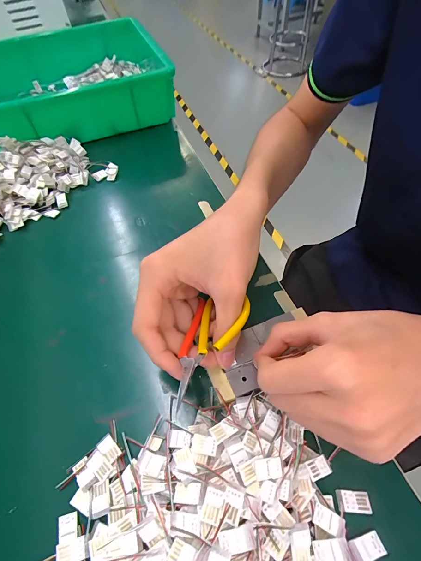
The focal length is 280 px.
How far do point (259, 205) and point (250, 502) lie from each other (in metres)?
0.203

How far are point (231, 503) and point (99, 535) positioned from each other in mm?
88

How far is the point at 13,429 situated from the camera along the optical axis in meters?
0.398

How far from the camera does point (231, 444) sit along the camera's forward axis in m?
0.181

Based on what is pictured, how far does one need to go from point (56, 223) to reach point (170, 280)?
0.236 metres

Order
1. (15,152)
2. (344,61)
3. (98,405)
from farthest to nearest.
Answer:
(15,152) → (344,61) → (98,405)

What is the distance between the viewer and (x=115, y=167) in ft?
1.312

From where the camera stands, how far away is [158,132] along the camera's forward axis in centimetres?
48.6

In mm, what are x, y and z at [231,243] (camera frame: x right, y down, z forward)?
(14, -26, 206)

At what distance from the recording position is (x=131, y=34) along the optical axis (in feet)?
1.866

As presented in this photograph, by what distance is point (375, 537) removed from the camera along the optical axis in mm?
165

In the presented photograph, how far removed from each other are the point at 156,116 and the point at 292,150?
0.243 m

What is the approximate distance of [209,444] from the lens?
18.5 cm

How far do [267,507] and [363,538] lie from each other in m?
0.063

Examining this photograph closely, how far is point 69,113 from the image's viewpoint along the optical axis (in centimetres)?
39.7

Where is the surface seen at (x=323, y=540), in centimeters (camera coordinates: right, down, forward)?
(6.5, 15.0, 15.7)

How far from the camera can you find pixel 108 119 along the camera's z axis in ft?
1.392

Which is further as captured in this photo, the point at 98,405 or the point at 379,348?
the point at 98,405

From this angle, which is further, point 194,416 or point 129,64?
point 129,64

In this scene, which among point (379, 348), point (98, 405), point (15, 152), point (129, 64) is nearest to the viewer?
point (379, 348)

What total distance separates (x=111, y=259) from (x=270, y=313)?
175 millimetres

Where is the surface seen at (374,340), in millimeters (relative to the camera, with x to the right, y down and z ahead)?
(90, 34, 157)

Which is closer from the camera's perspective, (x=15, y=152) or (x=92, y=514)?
(x=92, y=514)
